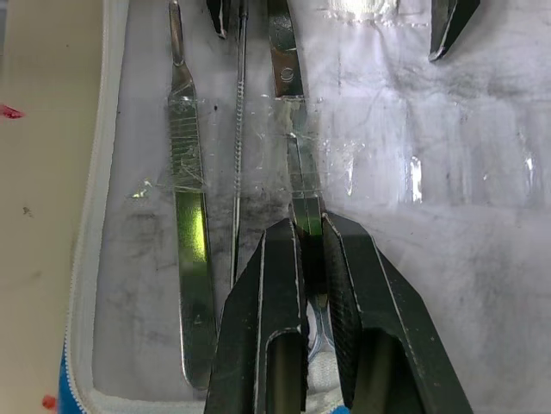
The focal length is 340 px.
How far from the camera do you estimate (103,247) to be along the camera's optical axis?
101mm

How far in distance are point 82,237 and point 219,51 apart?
0.073 m

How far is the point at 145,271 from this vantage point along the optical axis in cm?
9.9

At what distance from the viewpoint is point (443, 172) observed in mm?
105

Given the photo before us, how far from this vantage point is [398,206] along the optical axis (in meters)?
0.103

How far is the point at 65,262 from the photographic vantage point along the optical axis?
0.333 feet

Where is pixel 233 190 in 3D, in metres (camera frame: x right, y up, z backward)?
(-0.013, 0.004, -0.104)

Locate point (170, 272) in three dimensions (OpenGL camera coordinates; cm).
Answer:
(-3.1, -2.0, -10.0)

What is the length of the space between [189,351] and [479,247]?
0.304 ft

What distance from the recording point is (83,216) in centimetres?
10.3

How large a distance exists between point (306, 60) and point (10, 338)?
0.415 ft

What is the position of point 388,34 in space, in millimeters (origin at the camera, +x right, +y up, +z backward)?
(38, 57, -112)

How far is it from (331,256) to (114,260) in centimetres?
6.5

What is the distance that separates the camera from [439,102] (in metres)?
0.108

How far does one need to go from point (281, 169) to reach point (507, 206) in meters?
0.072

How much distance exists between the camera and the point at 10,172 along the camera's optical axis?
0.344 feet

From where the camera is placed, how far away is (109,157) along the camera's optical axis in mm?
105

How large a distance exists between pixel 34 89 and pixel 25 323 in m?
0.074
